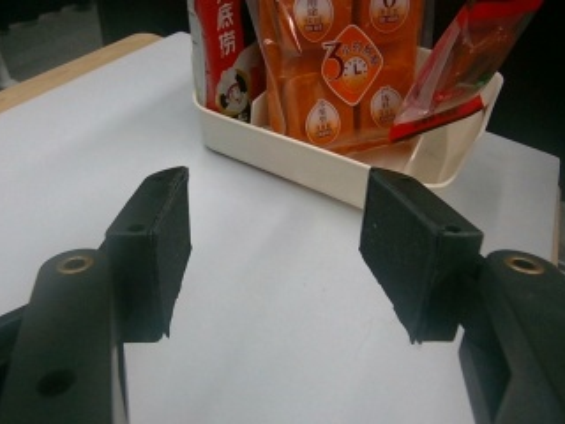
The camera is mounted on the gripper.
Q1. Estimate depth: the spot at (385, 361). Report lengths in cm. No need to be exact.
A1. approximately 24 cm

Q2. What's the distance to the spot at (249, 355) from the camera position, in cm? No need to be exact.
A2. approximately 23 cm

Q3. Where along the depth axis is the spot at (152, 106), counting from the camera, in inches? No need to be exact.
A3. approximately 16 in

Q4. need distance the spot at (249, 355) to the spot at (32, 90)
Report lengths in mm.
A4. approximately 413 mm

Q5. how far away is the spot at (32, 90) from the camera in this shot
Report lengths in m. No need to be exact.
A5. approximately 0.43 m

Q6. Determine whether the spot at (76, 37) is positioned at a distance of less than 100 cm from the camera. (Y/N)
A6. N

